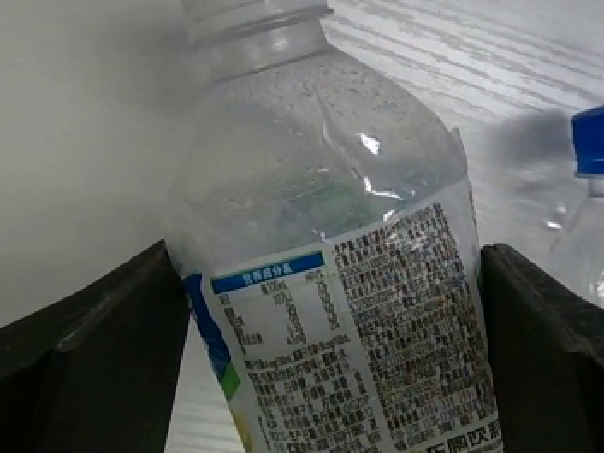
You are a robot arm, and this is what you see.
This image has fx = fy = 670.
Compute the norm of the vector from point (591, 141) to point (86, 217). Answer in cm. 14.4cm
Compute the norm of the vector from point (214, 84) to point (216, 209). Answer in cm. 2.6cm
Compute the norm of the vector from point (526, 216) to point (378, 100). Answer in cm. 10.7cm
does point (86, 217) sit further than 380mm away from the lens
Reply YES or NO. NO
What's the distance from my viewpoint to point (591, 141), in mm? 177mm
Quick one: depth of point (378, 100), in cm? 12.7cm
